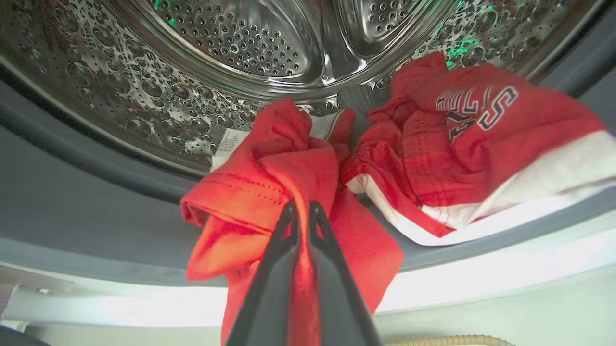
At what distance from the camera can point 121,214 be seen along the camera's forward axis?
0.455 feet

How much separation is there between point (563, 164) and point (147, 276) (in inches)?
8.96

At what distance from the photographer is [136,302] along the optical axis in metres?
0.180

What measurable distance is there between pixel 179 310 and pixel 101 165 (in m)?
0.139

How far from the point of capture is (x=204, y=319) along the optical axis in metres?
0.220

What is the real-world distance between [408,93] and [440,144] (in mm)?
66

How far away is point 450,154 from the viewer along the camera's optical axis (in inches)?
5.68

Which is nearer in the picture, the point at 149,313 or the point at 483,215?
the point at 483,215

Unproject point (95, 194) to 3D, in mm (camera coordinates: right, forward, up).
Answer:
(-125, 132, -6)

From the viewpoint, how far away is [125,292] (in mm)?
168

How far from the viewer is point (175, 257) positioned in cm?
14.9

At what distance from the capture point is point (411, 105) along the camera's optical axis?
0.192 metres

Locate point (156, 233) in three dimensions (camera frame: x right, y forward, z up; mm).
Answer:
(-97, 147, -31)

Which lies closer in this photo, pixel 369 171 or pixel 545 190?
pixel 545 190

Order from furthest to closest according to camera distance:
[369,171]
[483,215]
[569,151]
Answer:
[369,171] → [483,215] → [569,151]

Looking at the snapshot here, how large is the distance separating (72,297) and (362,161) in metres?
0.227

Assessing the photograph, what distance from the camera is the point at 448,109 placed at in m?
0.149

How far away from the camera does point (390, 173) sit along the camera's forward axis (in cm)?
15.9

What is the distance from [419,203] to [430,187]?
0.47 inches

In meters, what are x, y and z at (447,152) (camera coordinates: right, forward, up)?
(0.087, 0.145, 0.021)

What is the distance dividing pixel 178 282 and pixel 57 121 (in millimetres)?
129

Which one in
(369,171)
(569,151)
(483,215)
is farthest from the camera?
(369,171)

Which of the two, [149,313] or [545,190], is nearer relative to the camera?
[545,190]
